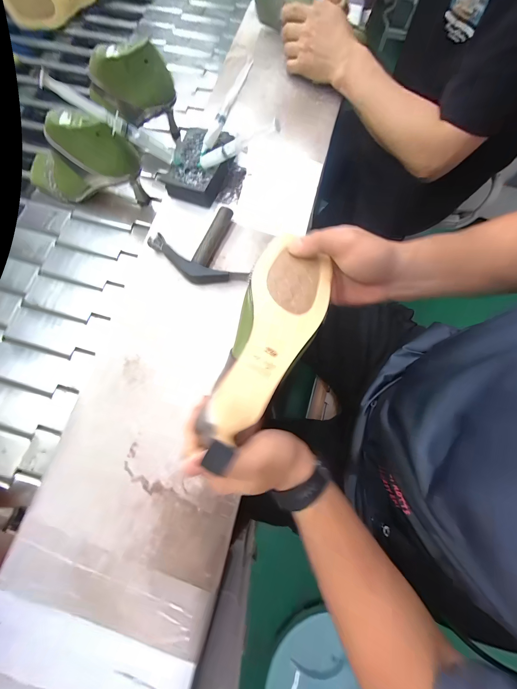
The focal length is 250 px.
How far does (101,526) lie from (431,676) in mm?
345

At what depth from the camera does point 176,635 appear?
0.272 metres

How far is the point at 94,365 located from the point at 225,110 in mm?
455

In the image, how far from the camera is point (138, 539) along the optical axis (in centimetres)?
29.4

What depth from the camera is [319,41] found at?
0.442 m

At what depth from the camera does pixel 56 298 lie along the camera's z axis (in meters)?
0.437

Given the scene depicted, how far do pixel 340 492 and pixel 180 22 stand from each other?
112.9 cm

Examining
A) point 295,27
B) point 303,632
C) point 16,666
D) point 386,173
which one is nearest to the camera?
point 16,666

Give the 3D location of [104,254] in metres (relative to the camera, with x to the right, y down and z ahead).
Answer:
(-0.288, -0.168, 0.465)

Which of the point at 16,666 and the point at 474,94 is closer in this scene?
the point at 16,666

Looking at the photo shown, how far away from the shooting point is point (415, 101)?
0.411m

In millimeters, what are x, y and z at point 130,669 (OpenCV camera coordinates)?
(-136, 346, 265)

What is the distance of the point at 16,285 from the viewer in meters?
0.443

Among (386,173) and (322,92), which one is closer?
(322,92)

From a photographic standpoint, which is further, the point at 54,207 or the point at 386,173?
the point at 386,173

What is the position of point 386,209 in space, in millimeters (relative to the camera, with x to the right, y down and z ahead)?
(336, -354, 656)

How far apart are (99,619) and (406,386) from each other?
0.459m

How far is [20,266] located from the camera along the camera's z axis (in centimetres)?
45.1

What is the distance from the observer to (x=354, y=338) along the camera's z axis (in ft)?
1.693

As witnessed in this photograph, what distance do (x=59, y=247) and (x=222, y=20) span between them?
0.754m

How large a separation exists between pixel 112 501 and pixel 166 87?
2.258 feet

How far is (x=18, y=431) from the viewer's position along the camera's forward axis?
0.382m

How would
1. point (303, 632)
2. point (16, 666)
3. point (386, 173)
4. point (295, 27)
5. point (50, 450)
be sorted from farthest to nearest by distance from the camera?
1. point (303, 632)
2. point (386, 173)
3. point (295, 27)
4. point (50, 450)
5. point (16, 666)
